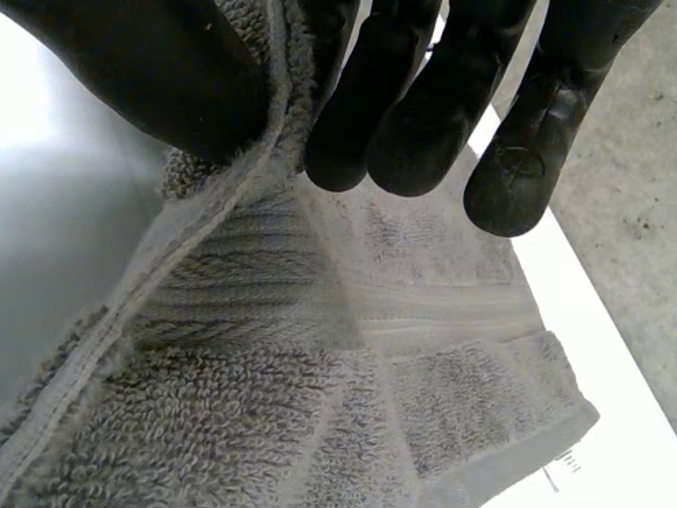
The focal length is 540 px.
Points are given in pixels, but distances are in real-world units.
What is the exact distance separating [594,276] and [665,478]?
0.209 metres

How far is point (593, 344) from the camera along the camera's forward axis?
0.537 m

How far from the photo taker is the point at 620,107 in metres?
0.577

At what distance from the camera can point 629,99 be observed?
0.570 metres

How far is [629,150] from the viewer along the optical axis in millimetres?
574

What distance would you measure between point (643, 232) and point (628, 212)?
0.027 metres

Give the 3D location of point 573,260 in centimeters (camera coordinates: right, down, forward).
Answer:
(26.2, 0.7, 59.7)

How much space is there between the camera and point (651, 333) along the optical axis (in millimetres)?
575

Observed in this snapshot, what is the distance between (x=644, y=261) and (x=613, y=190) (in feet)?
0.272

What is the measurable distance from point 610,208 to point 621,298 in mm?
100

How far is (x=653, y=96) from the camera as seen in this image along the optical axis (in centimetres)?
55.8

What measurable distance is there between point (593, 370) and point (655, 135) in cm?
25.6

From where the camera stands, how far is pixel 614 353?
0.562 m

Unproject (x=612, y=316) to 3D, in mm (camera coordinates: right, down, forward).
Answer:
(303, 69, 595)

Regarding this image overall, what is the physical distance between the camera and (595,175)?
59.6cm

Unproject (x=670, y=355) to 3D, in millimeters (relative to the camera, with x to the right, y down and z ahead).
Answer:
(350, 107, 565)

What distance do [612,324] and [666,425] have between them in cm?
11.4

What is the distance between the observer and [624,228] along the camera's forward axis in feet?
1.910

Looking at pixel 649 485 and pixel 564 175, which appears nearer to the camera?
pixel 649 485
